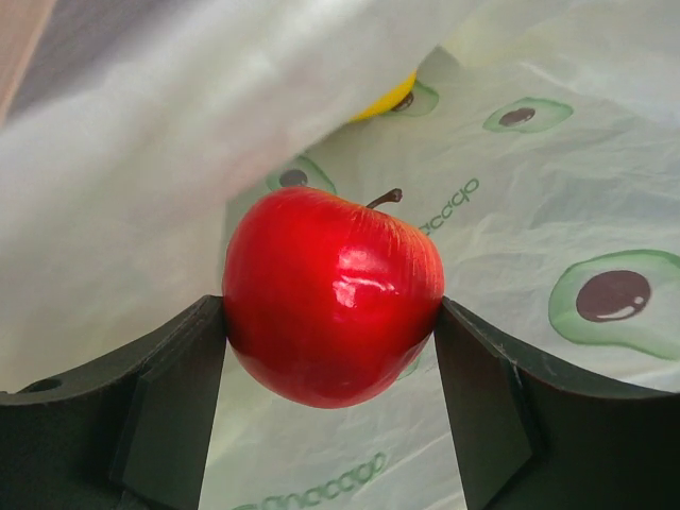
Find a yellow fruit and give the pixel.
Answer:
(388, 101)

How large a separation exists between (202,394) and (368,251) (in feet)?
0.202

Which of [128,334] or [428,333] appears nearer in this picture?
[428,333]

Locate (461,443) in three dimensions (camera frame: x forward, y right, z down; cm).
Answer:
(11.6, 3.4, 5.2)

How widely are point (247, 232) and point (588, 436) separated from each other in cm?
10.0

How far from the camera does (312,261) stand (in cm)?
11.5

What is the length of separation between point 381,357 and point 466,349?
0.080 feet

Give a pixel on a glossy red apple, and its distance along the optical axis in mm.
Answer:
(332, 299), 113 mm

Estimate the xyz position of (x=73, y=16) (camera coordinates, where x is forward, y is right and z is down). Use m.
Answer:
(0.319, -0.207, -0.186)

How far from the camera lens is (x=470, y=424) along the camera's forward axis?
10.9cm

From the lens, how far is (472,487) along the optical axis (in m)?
0.107

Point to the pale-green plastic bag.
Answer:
[553, 191]

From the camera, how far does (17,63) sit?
0.303 m

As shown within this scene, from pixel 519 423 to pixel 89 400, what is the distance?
7.6cm

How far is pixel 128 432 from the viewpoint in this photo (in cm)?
7.5

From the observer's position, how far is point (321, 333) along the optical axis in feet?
0.373

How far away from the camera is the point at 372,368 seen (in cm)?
12.1

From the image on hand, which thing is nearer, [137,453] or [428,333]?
[137,453]

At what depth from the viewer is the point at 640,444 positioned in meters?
0.052

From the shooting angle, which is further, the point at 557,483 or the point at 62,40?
the point at 62,40
